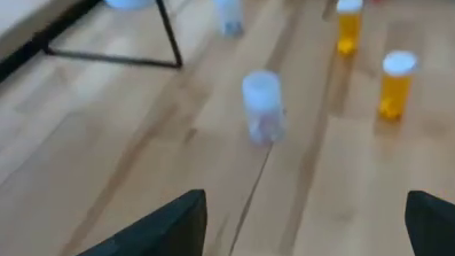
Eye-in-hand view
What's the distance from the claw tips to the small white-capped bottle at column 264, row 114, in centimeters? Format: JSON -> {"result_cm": 21.7}
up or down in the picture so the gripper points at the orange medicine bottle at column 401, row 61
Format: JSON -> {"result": "up"}
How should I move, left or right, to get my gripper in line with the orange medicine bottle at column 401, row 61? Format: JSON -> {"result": "right"}
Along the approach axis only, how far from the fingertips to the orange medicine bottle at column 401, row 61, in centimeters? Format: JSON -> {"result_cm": 22.5}
